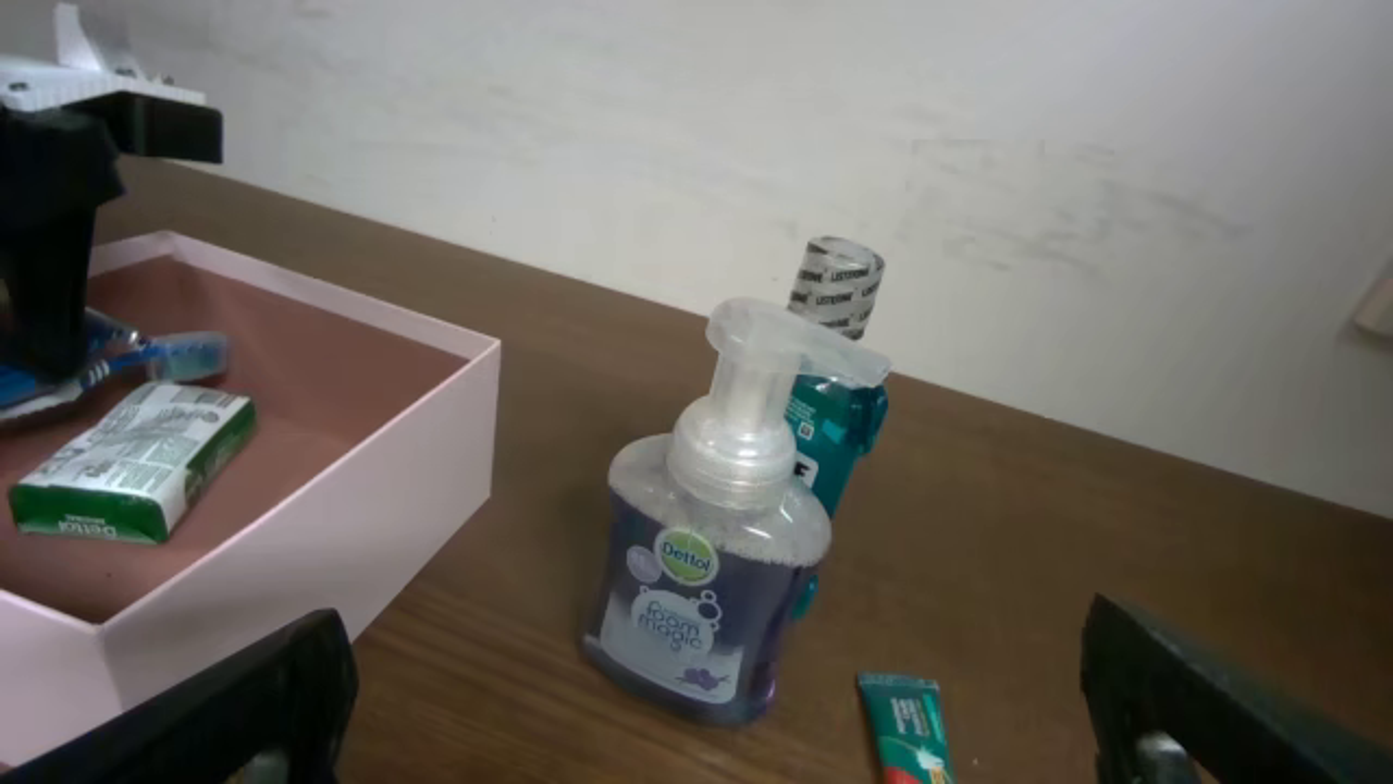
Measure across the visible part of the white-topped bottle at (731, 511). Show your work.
Real size ≈ 7.9 cm
Opposite edges: (613, 467), (825, 546)
Apparent size = √((825 − 613)² + (546 − 467)²) = 226 px
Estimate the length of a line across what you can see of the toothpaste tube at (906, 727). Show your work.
Real size ≈ 2.8 cm
Opposite edges: (876, 732), (941, 723)
Apparent size = √((941 − 876)² + (732 − 723)²) = 66 px
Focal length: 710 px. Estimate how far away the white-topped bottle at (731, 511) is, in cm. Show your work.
Distance = focal length × real size ÷ apparent size = 710 × 7.9 ÷ 226 = 24.8 cm
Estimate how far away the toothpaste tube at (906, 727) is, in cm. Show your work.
Distance = focal length × real size ÷ apparent size = 710 × 2.8 ÷ 66 = 30.1 cm
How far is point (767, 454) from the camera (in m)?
0.224
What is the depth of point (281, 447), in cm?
36.8
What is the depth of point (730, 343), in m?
0.214
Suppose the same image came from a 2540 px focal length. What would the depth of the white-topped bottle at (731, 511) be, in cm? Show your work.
Distance = focal length × real size ÷ apparent size = 2540 × 7.9 ÷ 226 = 88.8 cm
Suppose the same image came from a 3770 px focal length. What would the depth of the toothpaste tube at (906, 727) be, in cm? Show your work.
Distance = focal length × real size ÷ apparent size = 3770 × 2.8 ÷ 66 = 159.9 cm
